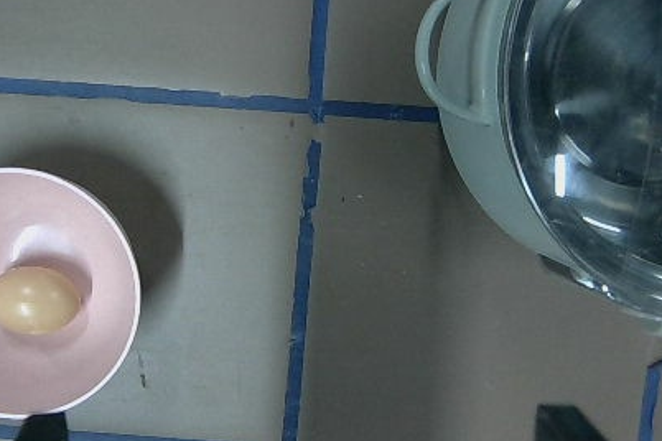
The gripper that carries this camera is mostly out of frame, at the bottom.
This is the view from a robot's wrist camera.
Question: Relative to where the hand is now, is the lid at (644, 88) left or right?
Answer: Right, no doubt.

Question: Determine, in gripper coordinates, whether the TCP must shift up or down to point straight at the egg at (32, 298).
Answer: To aim directly at the egg at (32, 298), the end effector must shift, in its own frame, down.

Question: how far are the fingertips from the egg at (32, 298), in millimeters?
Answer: It measures 348 millimeters.

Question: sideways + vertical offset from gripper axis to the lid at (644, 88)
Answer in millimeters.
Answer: Move the gripper 225 millimeters to the right and 64 millimeters up.

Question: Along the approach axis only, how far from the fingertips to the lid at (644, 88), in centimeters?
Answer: The lid at (644, 88) is 29.9 centimeters ahead.

